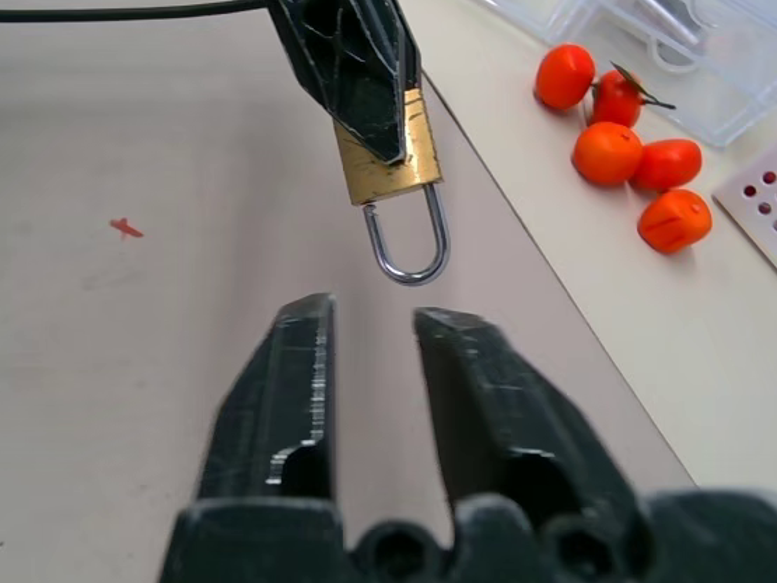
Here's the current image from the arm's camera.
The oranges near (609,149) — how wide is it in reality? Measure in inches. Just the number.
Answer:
1.6
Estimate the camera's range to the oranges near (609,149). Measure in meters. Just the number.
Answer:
0.348
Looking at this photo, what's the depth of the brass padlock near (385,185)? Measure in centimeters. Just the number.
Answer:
13.0
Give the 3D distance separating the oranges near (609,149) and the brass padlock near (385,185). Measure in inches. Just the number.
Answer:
10.9
